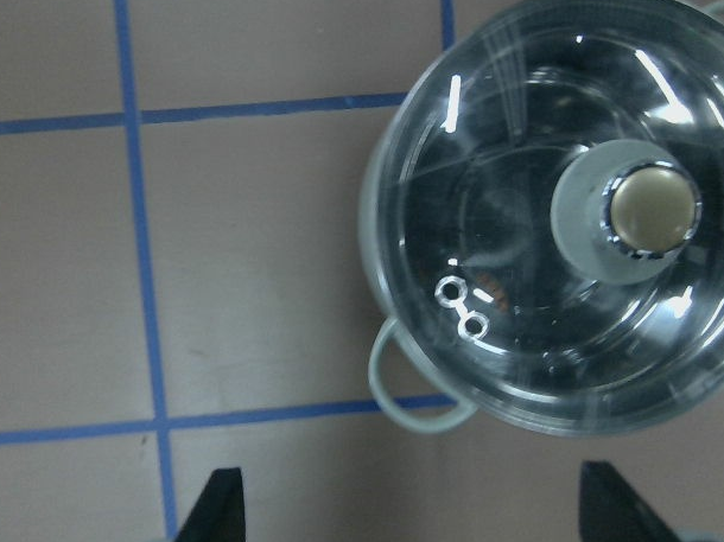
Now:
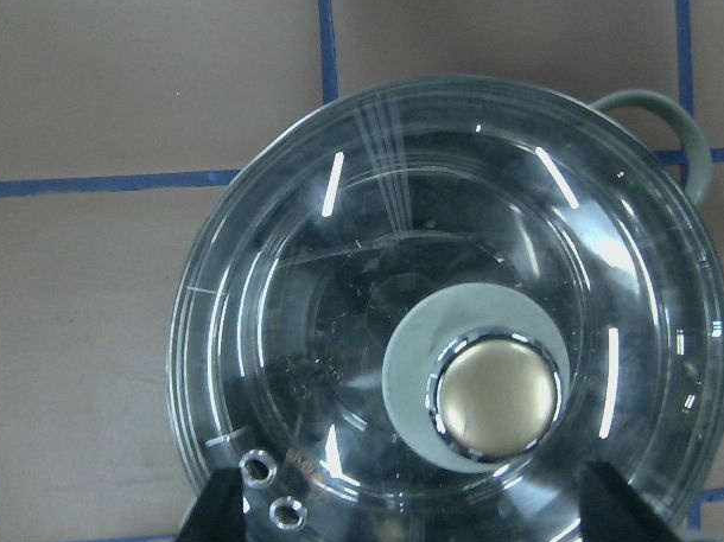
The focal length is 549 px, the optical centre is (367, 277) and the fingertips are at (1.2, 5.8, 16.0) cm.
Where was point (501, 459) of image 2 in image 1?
[662, 254]
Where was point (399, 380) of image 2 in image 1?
[568, 212]
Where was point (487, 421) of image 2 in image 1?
[652, 225]
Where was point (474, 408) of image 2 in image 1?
[639, 218]
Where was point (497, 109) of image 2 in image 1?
[611, 16]
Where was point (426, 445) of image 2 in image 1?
[586, 261]
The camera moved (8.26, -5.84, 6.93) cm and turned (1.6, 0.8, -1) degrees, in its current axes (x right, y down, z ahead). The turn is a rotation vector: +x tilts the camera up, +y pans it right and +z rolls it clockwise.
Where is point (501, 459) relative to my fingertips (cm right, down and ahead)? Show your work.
Same point in image 1: (662, 254)
Lens distortion: small
With the camera's turn undone = (662, 254) rotated by (-1.6, -0.8, 1) degrees = (652, 274)
Shift in y = 274 - 459 = -185 px
Pixels from centre = 274 - 277 = -3 px
Depth = (focal length * move down - pixels from centre * move ahead) / shift = (549 * (-5.84) - (-3) * 6.93) / (-185) = (-3206.16 - (-20.79)) / (-185) = -3185.37 / (-185) = 17.2 cm
Right of the camera = (x - centre x) * depth / focal length = (501 - 367) * 17.2 / 549 = 4.2 cm
Down from the camera = (y - centre y) * depth / focal length = (459 - 277) * 17.2 / 549 = 5.7 cm
Offset = (right, down, depth) - fingertips = (4.2, 5.7, 17.2) - (1.2, 5.8, 16.0) = (3.0, -0.1, 1.2) cm
Is that point where the fingertips would close? maybe
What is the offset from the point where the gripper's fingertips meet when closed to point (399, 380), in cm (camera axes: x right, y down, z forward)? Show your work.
Same point in image 1: (568, 212)
Lens distortion: small
With the camera's turn undone = (568, 212) rotated by (-1.6, -0.8, 1) degrees = (560, 231)
Shift in x = 560 - 399 = 161 px
Pixels from centre = 560 - 367 = 193 px
Depth = (focal length * move right - pixels from centre * move ahead) / shift = (549 * 8.26 - 193 * 6.93) / 161 = (4534.74 - 1337.49) / 161 = 3197.25 / 161 = 19.9 cm
Right of the camera = (x - centre x) * depth / focal length = (399 - 367) * 19.9 / 549 = 1.2 cm
Down from the camera = (y - centre y) * depth / focal length = (380 - 277) * 19.9 / 549 = 3.7 cm
Offset = (right, down, depth) - fingertips = (1.2, 3.7, 19.9) - (1.2, 5.8, 16.0) = (0.0, -2.1, 3.9) cm
Is that point where the fingertips would close? no
